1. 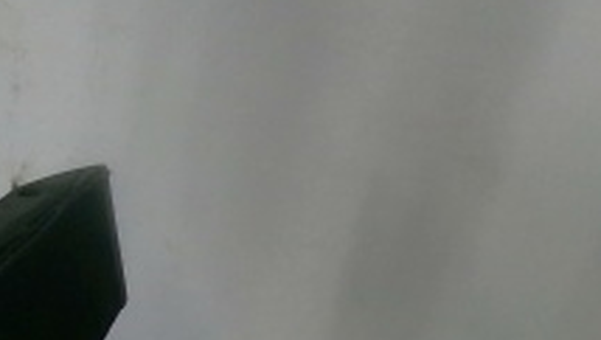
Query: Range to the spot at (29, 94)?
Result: 0.240 m.
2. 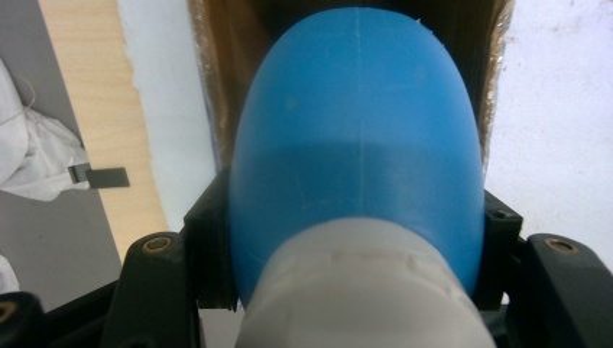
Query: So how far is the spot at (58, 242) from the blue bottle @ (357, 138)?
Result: 1.466 m.
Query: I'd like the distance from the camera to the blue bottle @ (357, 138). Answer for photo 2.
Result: 0.066 m.
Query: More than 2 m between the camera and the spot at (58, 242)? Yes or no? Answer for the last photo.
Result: No.
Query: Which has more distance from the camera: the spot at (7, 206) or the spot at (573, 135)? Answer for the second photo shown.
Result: The spot at (7, 206).
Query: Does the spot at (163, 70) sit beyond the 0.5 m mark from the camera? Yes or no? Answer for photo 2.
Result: No.
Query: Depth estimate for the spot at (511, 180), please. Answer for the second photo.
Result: 0.279 m.
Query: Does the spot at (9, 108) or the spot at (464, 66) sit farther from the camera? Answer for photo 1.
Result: The spot at (9, 108).
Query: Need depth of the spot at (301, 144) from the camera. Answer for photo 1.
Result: 0.224 m.
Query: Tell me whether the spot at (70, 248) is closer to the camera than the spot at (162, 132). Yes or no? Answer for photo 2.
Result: No.
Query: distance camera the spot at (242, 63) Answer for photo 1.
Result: 0.219 m.
